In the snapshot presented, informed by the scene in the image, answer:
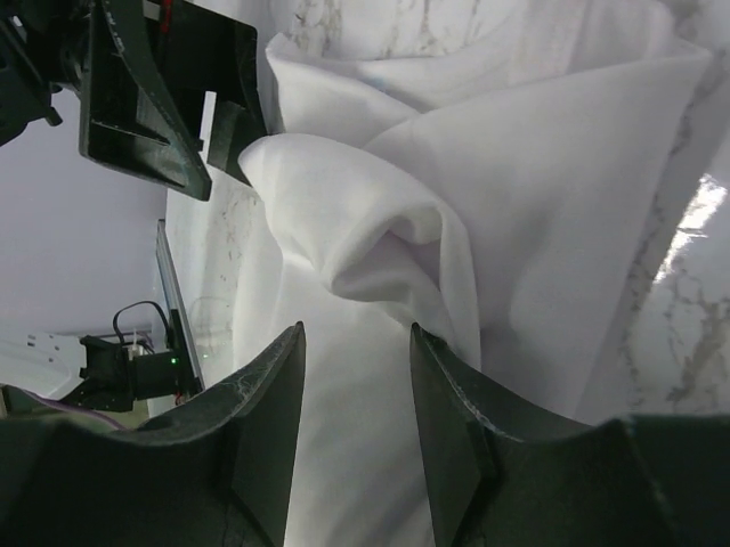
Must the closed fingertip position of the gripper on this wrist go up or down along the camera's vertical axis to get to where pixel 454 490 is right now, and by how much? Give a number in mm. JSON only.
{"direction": "down", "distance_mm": 19}

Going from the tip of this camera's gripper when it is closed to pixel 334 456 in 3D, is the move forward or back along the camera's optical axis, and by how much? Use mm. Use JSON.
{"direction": "forward", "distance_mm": 39}

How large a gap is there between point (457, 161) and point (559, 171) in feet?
0.128

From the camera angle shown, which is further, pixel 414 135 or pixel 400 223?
pixel 414 135

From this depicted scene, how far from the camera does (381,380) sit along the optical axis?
0.177 m

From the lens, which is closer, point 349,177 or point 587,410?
point 587,410

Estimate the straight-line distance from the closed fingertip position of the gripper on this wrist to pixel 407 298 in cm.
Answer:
2.1

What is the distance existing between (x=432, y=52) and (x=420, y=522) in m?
0.180

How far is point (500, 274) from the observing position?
144mm

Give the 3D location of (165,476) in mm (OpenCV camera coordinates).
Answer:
(-22, 22, 49)

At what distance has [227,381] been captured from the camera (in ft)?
0.319

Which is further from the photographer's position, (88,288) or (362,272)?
(88,288)

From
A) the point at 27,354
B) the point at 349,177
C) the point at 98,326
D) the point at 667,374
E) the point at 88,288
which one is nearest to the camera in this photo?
the point at 667,374

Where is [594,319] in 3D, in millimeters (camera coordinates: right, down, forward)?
(63, 12, 120)

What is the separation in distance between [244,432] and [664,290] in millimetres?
99

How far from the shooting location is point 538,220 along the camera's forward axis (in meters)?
0.132

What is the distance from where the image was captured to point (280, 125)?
0.286m

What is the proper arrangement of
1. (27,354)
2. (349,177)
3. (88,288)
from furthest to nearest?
1. (88,288)
2. (27,354)
3. (349,177)

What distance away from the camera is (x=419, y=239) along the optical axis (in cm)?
14.7

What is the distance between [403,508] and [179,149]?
0.696 feet

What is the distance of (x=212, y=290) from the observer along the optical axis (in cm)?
48.9

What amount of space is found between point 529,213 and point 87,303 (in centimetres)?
96.1

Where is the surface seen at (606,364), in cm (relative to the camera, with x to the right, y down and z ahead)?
(6.5, 2.4, 11.8)

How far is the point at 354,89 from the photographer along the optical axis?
7.63 inches

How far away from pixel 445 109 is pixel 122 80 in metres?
0.199

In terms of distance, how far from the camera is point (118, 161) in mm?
262

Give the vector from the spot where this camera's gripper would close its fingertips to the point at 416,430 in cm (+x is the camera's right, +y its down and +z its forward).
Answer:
(2.2, 3.8, 1.9)
